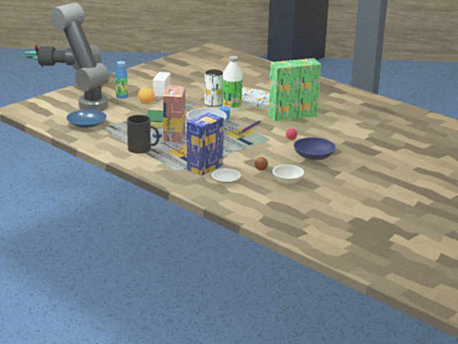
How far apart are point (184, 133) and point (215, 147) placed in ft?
0.966

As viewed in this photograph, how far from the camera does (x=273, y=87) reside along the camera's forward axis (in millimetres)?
3131

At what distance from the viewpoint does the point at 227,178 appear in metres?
2.734

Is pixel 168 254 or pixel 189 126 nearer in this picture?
pixel 189 126

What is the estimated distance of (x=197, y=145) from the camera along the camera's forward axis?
8.926 feet

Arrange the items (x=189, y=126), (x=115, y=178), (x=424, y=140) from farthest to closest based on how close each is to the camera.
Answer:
(x=115, y=178)
(x=424, y=140)
(x=189, y=126)

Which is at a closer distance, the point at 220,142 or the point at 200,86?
the point at 220,142

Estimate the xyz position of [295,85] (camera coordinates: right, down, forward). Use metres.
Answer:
(0.230, -0.299, 3.123)

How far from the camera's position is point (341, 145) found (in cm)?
298.2

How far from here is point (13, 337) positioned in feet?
9.838

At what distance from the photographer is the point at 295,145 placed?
291.1 cm

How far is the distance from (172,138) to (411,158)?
782mm

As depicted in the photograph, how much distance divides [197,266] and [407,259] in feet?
4.051

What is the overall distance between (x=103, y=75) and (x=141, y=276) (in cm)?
75.9

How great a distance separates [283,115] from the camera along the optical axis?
3.159 meters

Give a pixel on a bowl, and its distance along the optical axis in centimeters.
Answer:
(288,173), 276.2 centimeters

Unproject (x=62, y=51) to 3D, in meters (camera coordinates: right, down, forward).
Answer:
(-0.624, -0.450, 3.375)

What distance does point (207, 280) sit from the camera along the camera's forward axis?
333.5cm
